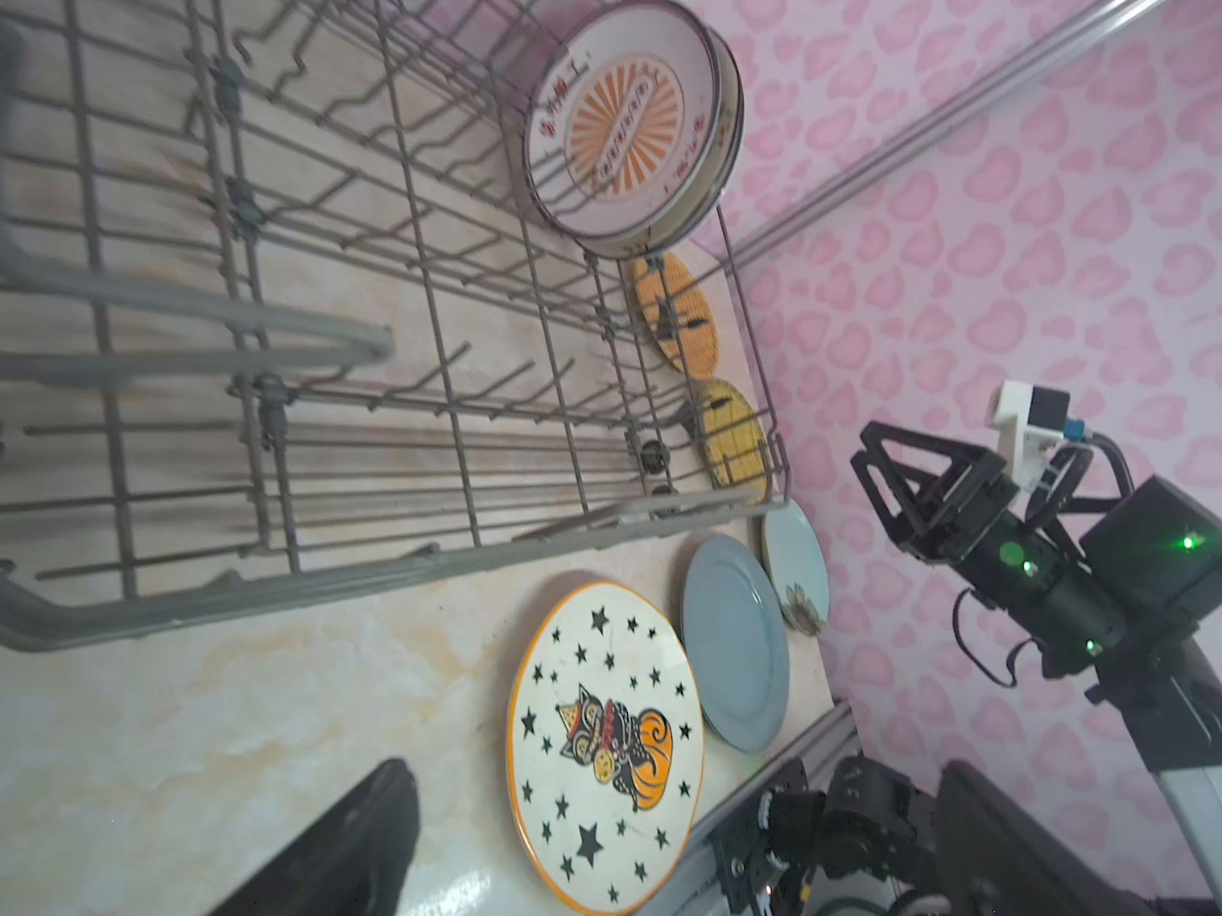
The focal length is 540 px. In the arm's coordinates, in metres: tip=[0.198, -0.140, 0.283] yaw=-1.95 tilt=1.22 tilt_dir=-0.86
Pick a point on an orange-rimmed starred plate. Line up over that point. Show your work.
Orange-rimmed starred plate: at (607, 739)
Spot straight below the gripper: (184, 813)
Gap right in the image: about 0.258 m
Gap up in the image: about 0.048 m
Image right, in the arm's axes = (cos(yaw), sin(yaw)) = (cos(-1.95), sin(-1.95)) = (-0.370, -0.929)
Image up, in the arm's axes = (-sin(yaw), cos(yaw)) = (0.929, -0.370)
Move = gap right * image right + gap up * image up = 0.258 * (-0.370, -0.929) + 0.048 * (0.929, -0.370) = (-0.051, -0.257) m
New position = tip + move = (0.198, -0.140) + (-0.051, -0.257) = (0.147, -0.397) m
Distance to move = sqrt((-0.051)^2 + (-0.257)^2) = 0.262 m
Lined up to begin with (within 0.02 m)? 0.262 >= 0.02, so no
